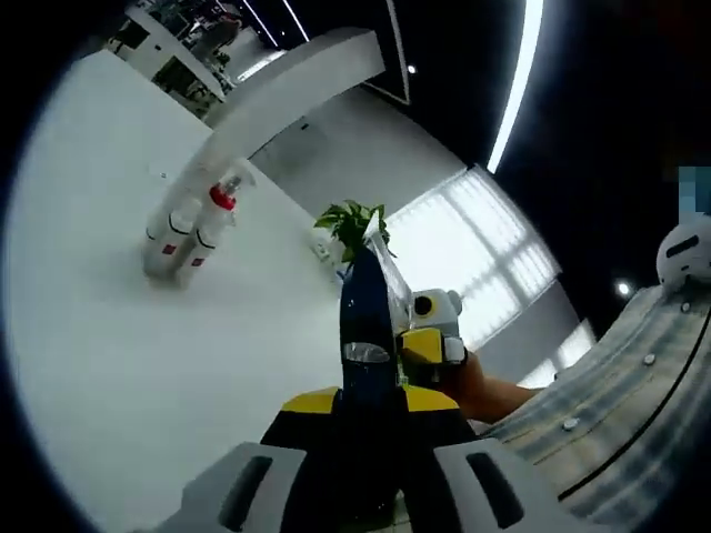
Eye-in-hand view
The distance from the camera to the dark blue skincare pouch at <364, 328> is 0.1 metres.
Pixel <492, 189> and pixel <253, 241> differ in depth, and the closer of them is pixel <253, 241>.
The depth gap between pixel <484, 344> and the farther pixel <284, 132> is 0.7 metres.
